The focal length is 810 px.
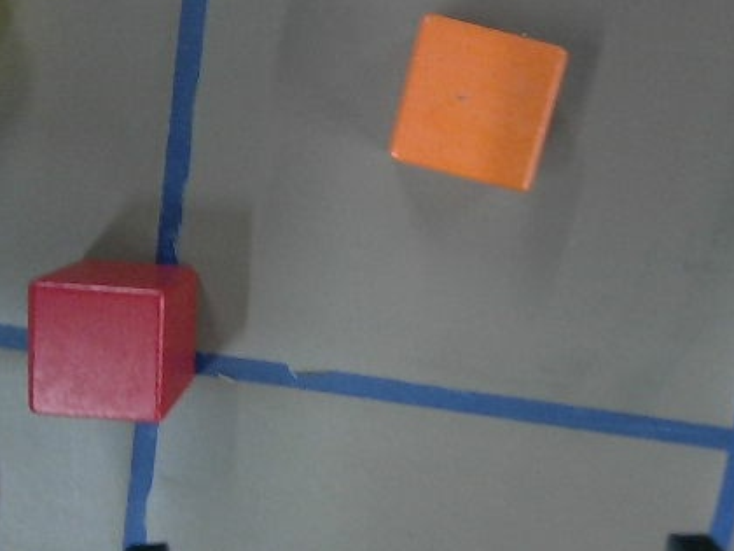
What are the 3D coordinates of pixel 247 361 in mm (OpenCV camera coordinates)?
(-50, 36, 336)

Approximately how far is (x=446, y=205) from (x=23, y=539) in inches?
9.15

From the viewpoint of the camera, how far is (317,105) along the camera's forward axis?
0.317 metres

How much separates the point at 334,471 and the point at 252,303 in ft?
0.262

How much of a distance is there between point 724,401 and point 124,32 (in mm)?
284

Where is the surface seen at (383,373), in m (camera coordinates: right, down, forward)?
(0.007, 0.041, 0.336)

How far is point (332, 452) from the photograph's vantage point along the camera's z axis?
1.123 feet

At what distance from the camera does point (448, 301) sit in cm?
33.0

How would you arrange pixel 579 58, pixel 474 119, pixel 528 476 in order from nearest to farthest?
pixel 474 119
pixel 579 58
pixel 528 476

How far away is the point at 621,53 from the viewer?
1.020ft

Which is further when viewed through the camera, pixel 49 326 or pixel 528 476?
pixel 528 476

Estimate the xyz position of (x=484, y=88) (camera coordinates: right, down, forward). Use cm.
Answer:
(3.9, -6.2, 26.8)

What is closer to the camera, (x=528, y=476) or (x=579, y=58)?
(x=579, y=58)

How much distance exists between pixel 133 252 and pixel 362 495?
0.459ft

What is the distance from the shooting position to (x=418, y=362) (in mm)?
335

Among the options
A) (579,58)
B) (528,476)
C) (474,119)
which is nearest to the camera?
(474,119)

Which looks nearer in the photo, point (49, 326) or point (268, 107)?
point (49, 326)

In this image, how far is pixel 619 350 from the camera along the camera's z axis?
33.2 centimetres

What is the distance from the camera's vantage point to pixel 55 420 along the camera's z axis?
34.3cm

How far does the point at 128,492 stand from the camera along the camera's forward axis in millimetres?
347

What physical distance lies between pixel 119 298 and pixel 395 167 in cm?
11.7

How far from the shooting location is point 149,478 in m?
0.346

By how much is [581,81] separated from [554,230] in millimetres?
59
